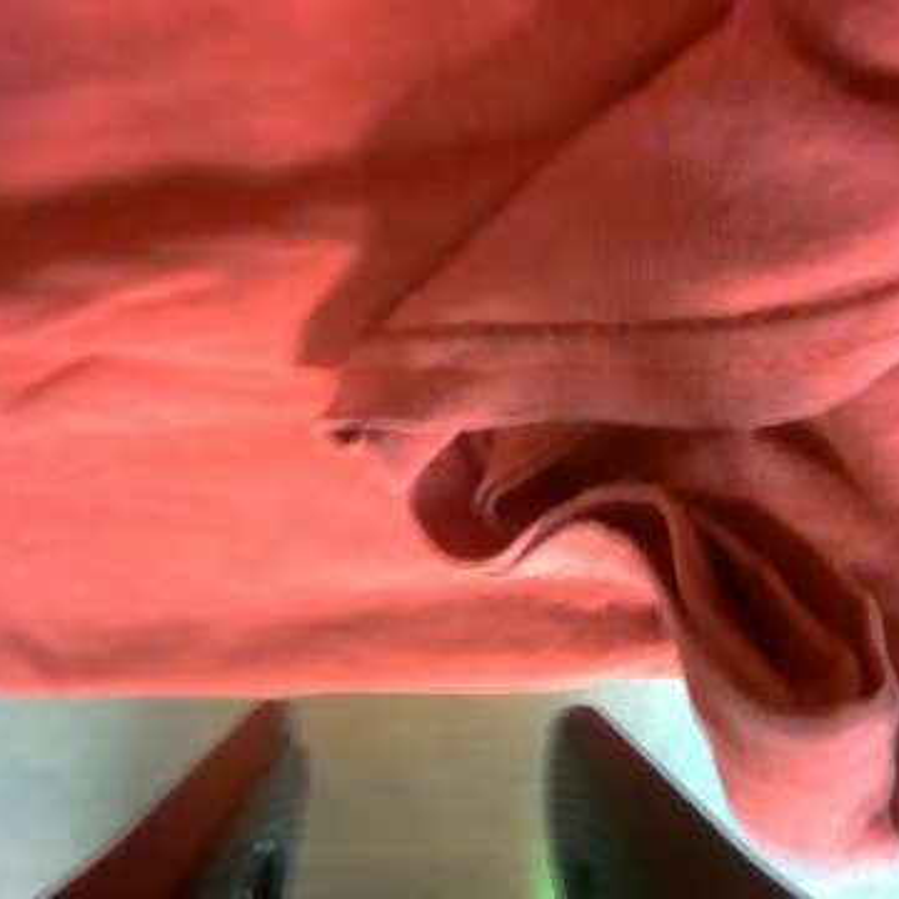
### Quick one: lateral offset from the jaws to the red cloth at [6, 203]?
left: 64 mm

### wrist camera vertical offset from the gripper axis to the red cloth
up: 54 mm

### What's the camera's distance to the red cloth?
about 123 mm

